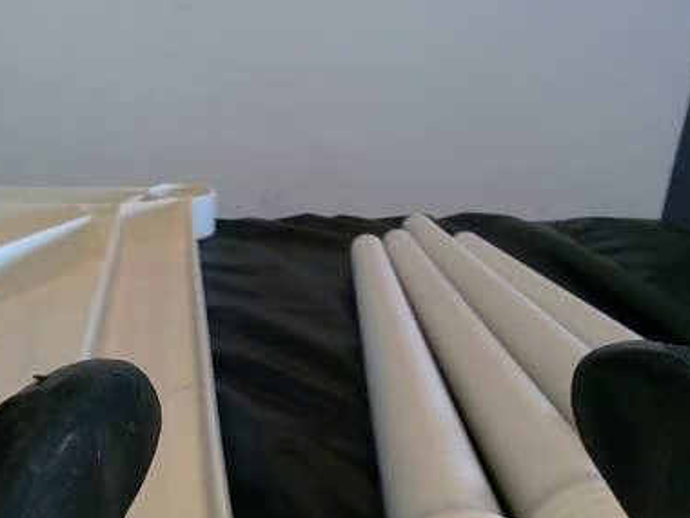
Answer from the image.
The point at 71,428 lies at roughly 7.4 centimetres from the camera.
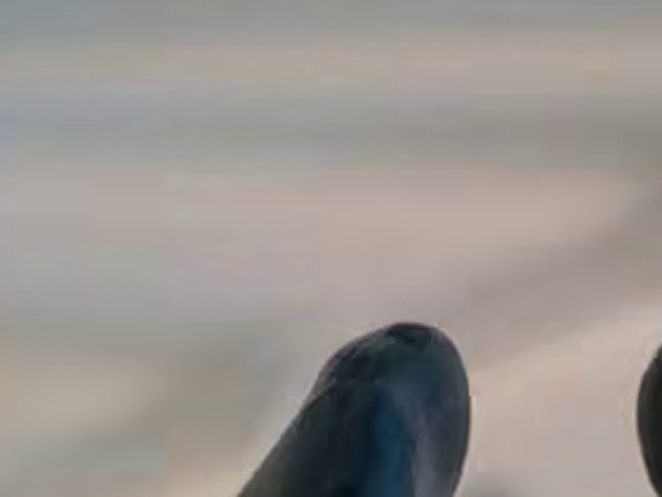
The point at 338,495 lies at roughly 6.8 centimetres from the camera.
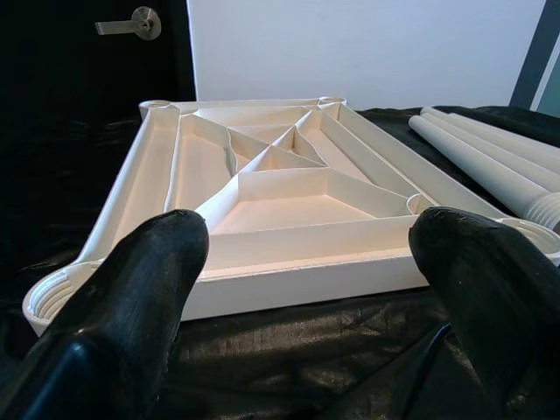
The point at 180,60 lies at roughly 70.9 centimetres from the camera.
